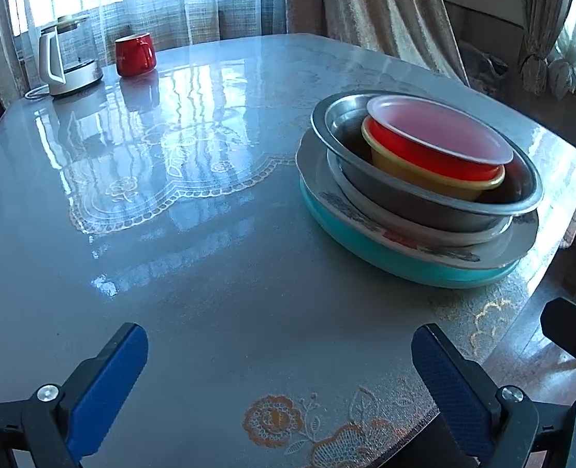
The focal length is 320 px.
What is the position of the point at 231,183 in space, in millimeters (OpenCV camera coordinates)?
(-48, -43, 268)

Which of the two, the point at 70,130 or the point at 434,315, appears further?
the point at 70,130

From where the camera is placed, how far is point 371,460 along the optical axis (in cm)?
11.8

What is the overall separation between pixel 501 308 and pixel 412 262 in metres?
0.08

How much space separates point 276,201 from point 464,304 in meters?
0.16

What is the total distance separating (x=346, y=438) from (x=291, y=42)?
0.92 m

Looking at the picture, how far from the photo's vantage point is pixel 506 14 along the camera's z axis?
1.41 m

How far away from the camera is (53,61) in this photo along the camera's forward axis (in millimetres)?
430

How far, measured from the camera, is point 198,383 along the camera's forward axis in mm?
145

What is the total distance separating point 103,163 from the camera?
0.974 feet

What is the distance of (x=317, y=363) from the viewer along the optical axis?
15.6 centimetres

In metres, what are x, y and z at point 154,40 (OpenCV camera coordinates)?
(-0.479, -0.701, 0.923)

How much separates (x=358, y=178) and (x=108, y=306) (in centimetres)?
17.4

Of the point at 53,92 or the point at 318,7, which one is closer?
the point at 53,92

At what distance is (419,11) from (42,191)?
1.56 meters

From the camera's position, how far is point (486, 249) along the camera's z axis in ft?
0.55

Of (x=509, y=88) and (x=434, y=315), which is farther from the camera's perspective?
(x=509, y=88)

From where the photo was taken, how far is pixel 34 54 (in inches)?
25.70

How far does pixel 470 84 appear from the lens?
178.1 centimetres

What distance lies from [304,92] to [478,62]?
2045 millimetres

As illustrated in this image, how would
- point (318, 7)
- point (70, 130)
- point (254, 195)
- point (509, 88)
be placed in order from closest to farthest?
point (254, 195) < point (70, 130) < point (318, 7) < point (509, 88)

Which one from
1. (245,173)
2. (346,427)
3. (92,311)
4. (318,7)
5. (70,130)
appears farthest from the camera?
(318,7)

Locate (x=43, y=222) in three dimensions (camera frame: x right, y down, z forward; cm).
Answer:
(-22.0, -1.0, 22.5)
